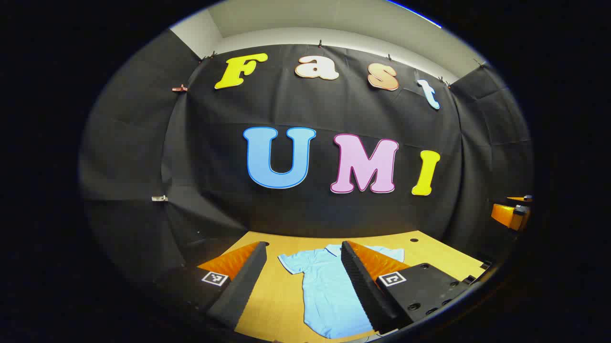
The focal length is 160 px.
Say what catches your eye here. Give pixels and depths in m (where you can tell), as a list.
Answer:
- light blue shirt (329,290)
- black cloth wall (334,114): 0.665 m
- wooden bench (281,295)

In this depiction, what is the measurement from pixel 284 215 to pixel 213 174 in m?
0.433

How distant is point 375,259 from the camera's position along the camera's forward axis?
102 mm

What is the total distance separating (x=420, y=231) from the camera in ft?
2.633

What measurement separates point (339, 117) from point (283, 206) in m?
0.555

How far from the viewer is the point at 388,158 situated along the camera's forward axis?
2.320 ft

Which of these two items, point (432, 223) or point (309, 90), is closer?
point (309, 90)

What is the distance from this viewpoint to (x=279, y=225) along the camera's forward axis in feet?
2.567

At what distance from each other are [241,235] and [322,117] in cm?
83.2

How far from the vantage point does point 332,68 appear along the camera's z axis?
63.5 cm

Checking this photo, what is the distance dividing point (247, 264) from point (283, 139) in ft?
2.042

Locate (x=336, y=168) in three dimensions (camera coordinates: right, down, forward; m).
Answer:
(0.127, -0.033, 0.697)

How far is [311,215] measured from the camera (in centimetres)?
75.5

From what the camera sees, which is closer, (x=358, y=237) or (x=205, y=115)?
(x=205, y=115)

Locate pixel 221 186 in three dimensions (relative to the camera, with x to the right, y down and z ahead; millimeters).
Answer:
(-432, 63, 675)

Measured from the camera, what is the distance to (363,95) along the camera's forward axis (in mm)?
665

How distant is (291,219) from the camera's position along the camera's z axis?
76.6cm

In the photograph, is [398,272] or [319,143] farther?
[319,143]
